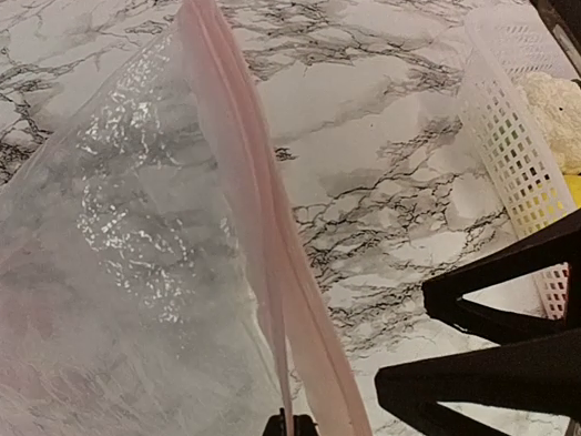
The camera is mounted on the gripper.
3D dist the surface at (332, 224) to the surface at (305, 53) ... 7 inches
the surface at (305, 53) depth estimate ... 13 inches
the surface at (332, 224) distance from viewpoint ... 11 inches
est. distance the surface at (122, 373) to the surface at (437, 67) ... 16 inches
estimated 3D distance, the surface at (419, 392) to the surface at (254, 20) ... 14 inches
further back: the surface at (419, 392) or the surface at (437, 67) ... the surface at (437, 67)
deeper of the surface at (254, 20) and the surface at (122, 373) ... the surface at (254, 20)
